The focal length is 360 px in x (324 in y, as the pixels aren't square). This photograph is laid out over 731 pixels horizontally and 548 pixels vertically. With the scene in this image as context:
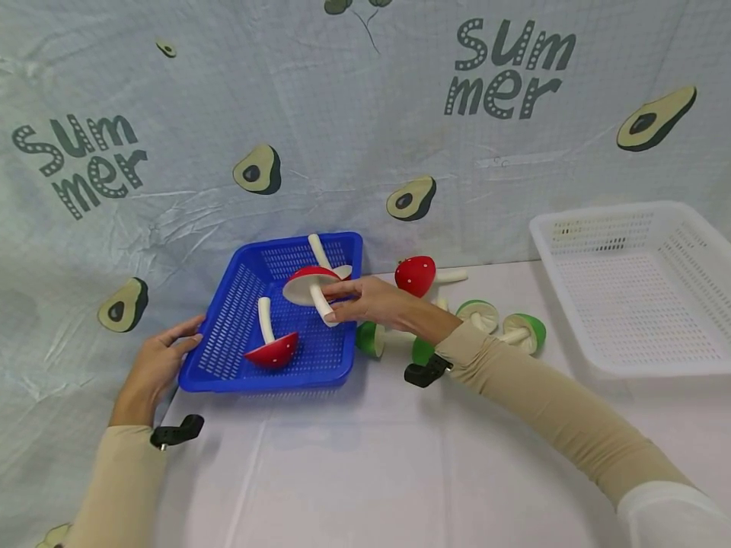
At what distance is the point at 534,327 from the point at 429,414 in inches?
8.50

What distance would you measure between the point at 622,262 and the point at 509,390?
45.9 cm

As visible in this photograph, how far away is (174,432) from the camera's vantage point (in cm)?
48.9

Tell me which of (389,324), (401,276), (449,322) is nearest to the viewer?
(449,322)

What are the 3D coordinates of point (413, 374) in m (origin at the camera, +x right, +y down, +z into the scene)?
(0.061, 0.142, 0.459)

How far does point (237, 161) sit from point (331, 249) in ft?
0.781

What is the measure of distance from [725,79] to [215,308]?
83.4cm

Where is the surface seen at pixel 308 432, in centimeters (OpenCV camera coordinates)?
(-8.6, 26.8, 55.8)

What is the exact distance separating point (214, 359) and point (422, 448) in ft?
1.185

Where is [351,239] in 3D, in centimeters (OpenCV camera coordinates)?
(-2.6, -7.4, 69.8)

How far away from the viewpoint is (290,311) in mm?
720

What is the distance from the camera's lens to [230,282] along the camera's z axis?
692mm

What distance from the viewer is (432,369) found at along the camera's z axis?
44.7 centimetres

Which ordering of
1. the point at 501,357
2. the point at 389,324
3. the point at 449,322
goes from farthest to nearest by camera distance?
the point at 389,324
the point at 449,322
the point at 501,357

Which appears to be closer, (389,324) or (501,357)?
(501,357)

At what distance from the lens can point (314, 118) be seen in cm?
55.3

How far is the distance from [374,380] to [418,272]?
0.722ft

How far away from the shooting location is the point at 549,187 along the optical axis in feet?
1.994

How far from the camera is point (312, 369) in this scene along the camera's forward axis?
634 mm

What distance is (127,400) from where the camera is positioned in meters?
0.485

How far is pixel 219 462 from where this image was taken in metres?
0.555

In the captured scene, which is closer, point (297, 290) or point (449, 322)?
point (449, 322)

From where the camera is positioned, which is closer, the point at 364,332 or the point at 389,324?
the point at 389,324
